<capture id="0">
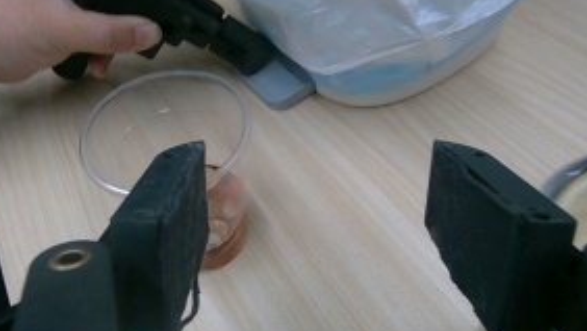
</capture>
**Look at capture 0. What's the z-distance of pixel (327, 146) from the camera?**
29.5 cm

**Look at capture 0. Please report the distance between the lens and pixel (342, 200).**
27.1 cm

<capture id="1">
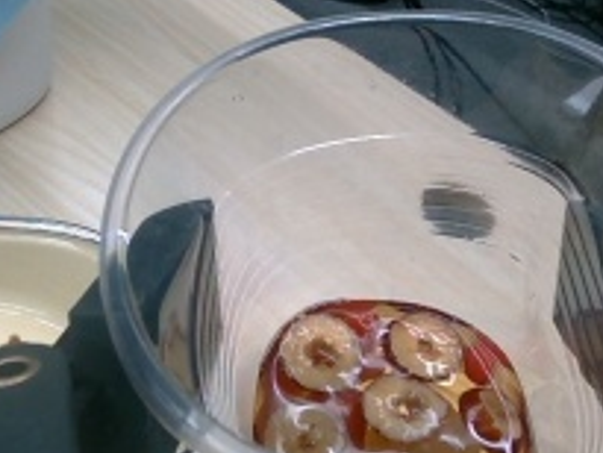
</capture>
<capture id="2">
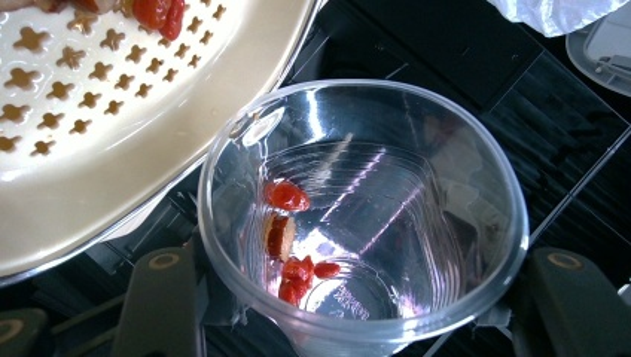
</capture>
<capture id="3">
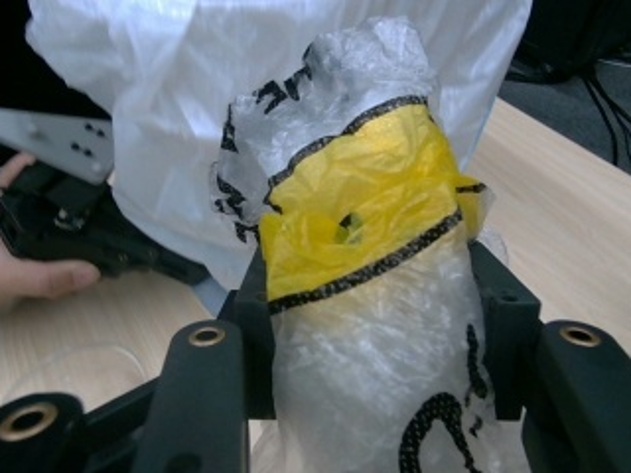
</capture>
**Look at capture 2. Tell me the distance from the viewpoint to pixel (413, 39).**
152.4 cm

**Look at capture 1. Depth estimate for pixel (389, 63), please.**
14.2 cm

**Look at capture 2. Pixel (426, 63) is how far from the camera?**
155.3 cm

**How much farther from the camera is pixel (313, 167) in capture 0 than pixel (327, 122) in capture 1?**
13.5 cm

